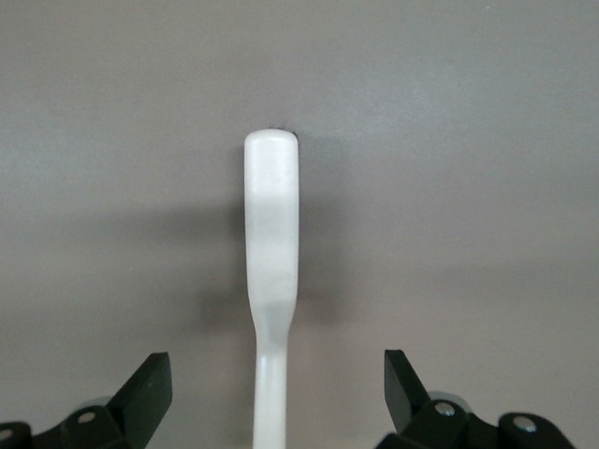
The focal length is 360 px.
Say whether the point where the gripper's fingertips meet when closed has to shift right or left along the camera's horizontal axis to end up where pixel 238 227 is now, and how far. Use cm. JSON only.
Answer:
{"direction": "left", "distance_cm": 4.3}

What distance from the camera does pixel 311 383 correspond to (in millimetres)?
329

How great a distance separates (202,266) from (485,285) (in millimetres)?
244

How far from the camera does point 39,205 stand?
0.309m

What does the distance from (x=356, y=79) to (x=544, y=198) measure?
18.2 cm

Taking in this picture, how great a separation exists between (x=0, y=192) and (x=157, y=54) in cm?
18.1

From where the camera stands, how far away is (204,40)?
0.916 feet

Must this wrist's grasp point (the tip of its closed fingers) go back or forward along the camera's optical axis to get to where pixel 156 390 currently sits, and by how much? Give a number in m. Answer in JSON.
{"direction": "back", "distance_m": 0.030}

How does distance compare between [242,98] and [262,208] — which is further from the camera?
[242,98]

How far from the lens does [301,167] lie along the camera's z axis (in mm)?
295

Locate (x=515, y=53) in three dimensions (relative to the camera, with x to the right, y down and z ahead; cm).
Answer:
(16.3, -13.2, 27.5)

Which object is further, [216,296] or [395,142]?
[216,296]

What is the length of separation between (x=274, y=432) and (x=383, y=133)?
24.4 centimetres

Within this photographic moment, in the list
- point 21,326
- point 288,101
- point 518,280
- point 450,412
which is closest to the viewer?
point 450,412

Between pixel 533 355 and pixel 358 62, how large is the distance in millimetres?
294

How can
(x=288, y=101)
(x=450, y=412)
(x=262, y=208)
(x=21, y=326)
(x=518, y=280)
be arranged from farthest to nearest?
(x=21, y=326)
(x=518, y=280)
(x=288, y=101)
(x=262, y=208)
(x=450, y=412)

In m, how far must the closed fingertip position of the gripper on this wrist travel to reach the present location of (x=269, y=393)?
0.123

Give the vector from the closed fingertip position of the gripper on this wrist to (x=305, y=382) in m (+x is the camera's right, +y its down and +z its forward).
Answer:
(0.014, 0.083, 0.165)

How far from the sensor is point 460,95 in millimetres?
282

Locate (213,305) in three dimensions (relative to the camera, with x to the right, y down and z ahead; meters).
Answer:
(-0.078, 0.070, 0.319)

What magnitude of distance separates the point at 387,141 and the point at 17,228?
325 millimetres

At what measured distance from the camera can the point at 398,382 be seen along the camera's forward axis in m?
0.125

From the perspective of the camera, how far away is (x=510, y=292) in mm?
309

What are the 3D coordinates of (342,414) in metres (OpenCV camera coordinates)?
(0.037, 0.175, 0.334)

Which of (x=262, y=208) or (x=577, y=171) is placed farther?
(x=577, y=171)

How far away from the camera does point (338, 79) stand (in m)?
0.282

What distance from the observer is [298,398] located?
33.2cm
